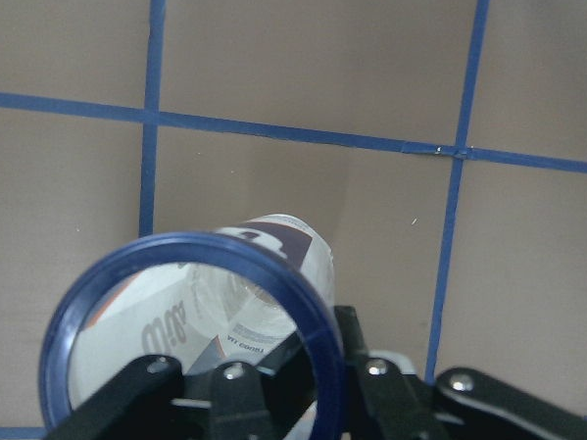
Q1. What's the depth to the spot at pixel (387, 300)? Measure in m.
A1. 0.381 meters

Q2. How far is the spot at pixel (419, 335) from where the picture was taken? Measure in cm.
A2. 39.1 centimeters

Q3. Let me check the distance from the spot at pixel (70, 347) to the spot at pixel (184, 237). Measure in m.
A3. 0.047 meters

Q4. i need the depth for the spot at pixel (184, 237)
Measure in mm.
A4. 118 millimeters

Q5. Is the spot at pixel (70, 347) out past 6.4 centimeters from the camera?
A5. yes

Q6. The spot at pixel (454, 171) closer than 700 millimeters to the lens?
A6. yes

